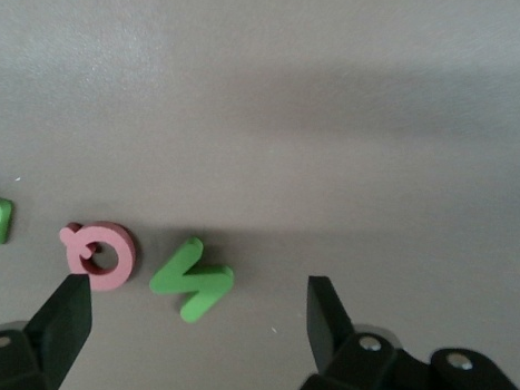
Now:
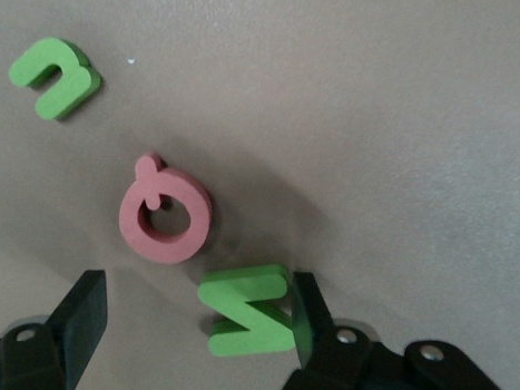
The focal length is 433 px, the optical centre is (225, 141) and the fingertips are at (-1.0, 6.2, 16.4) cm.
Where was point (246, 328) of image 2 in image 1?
[195, 291]
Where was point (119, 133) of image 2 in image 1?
[43, 225]
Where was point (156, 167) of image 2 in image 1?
[72, 230]
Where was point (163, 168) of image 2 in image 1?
[79, 228]
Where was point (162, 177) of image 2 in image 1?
[80, 234]
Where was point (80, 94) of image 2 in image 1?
[0, 219]
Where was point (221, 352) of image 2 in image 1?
[193, 318]
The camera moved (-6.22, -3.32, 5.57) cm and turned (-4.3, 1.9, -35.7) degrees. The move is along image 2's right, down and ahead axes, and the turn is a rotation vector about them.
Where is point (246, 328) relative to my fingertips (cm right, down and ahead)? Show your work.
In image 1: (195, 291)
Lens distortion: small
Without the rotation = (195, 291) rotated by (4.3, -1.9, 35.7) degrees = (111, 209)
Shift in x = 111 − 246 = -135 px
Pixels from centre = 111 − 225 = -114 px
Depth = (focal length × move right − pixels from centre × move ahead) / shift = (433 × (-6.22) − (-114) × 5.57) / (-135) = (-2693.26 − (-634.98)) / (-135) = -2058.28 / (-135) = 15.2 cm
Right of the camera = (x − centre x) × depth / focal length = (246 − 225) × 15.2 / 433 = 0.7 cm
Down from the camera = (y − centre y) × depth / focal length = (328 − 141) × 15.2 / 433 = 6.6 cm
From the fingertips = (right, down, depth) − fingertips = (0.7, 6.6, 15.2) − (-1.0, 6.2, 16.4) = (1.7, 0.4, -1.2) cm
Between the fingers? yes
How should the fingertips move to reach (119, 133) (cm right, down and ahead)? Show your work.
In image 1: (43, 225)
Lens distortion: small
Without the rotation = (43, 225) rotated by (4.3, -1.9, 35.7) degrees = (22, 67)
Shift in x = 22 − 119 = -97 px
Pixels from centre = 22 − 225 = -203 px
Depth = (focal length × move right − pixels from centre × move ahead) / shift = (433 × (-6.22) − (-203) × 5.57) / (-97) = (-2693.26 − (-1130.71)) / (-97) = -1562.55 / (-97) = 16.1 cm
Right of the camera = (x − centre x) × depth / focal length = (119 − 225) × 16.1 / 433 = -3.9 cm
Down from the camera = (y − centre y) × depth / focal length = (133 − 141) × 16.1 / 433 = -0.3 cm
From the fingertips = (right, down, depth) − fingertips = (-3.9, -0.3, 16.1) − (-1.0, 6.2, 16.4) = (-2.9, -6.5, -0.3) cm
Between the fingers? no
